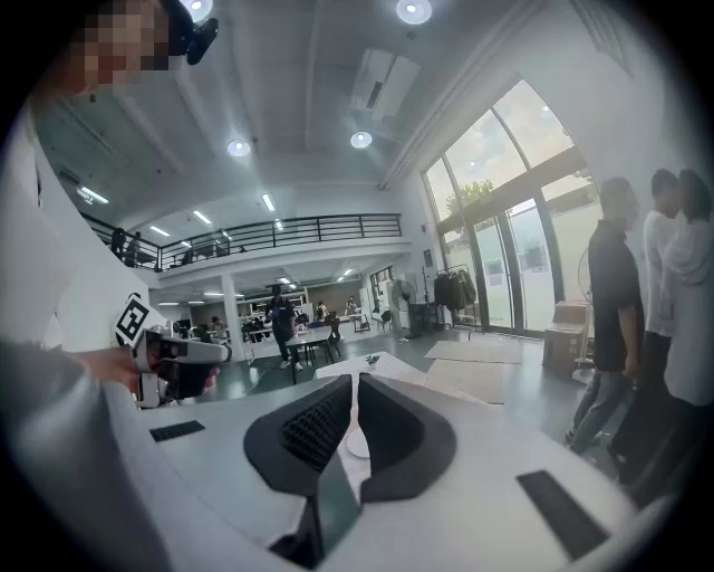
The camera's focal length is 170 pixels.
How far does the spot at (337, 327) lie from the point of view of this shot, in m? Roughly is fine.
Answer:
4.29 m
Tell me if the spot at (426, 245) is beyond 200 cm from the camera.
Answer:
Yep
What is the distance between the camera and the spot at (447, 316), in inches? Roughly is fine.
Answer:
158 in
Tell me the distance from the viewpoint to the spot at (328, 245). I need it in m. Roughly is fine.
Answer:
4.22 m
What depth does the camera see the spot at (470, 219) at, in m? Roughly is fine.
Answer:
3.15 m
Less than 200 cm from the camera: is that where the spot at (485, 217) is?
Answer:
Nope
